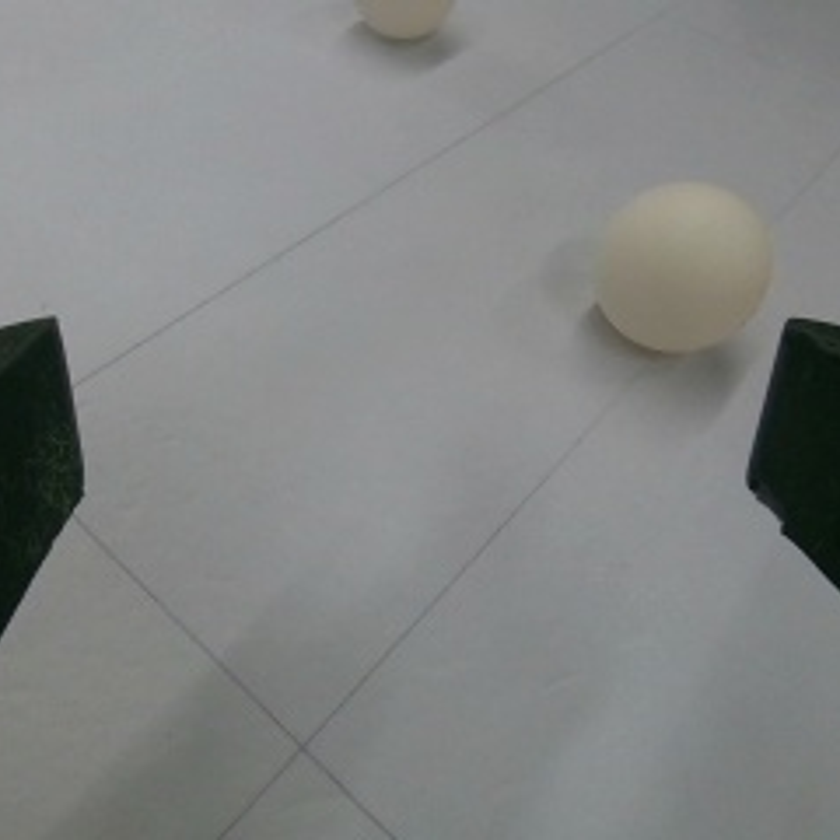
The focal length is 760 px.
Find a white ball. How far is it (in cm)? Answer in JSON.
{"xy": [691, 253], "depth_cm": 16.8}
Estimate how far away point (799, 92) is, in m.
0.28
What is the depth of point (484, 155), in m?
0.24
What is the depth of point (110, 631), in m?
0.14
